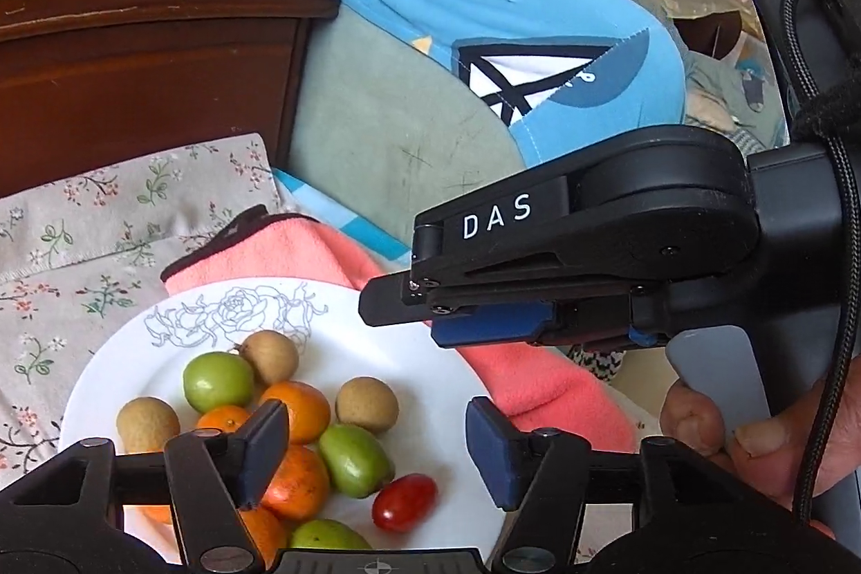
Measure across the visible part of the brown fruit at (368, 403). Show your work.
Real size ~ 2.9 cm
Opposite edges: (338, 394), (398, 413)
Size in the image = sqrt((398 - 338)**2 + (413 - 394)**2) = 63 px
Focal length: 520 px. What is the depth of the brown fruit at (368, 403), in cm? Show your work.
Distance = focal length * real size / size in the image = 520 * 2.9 / 63 = 23.9 cm
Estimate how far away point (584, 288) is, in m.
0.127
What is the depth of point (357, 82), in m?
0.413
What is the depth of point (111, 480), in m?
0.079
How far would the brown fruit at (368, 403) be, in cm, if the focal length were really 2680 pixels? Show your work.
Distance = focal length * real size / size in the image = 2680 * 2.9 / 63 = 123.4 cm
